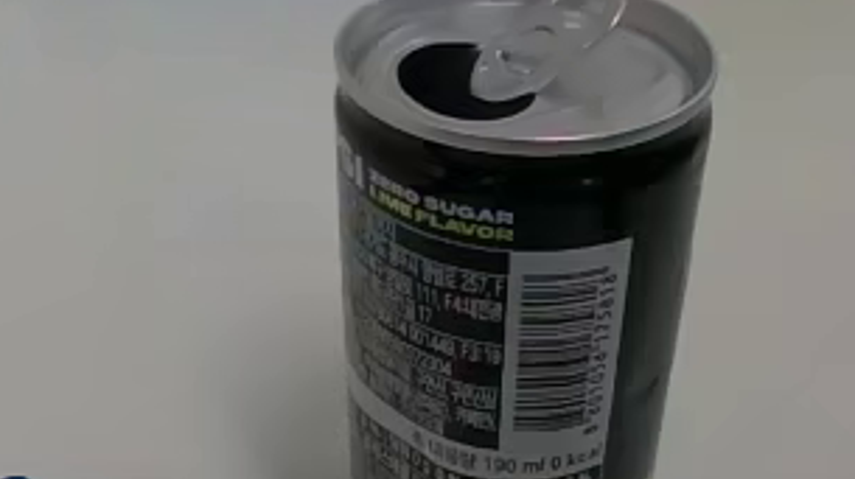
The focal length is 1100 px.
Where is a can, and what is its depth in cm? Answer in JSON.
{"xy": [522, 205], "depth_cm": 13.5}
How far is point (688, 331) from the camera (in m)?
0.262
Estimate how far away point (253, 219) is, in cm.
30.2
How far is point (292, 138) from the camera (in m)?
0.340
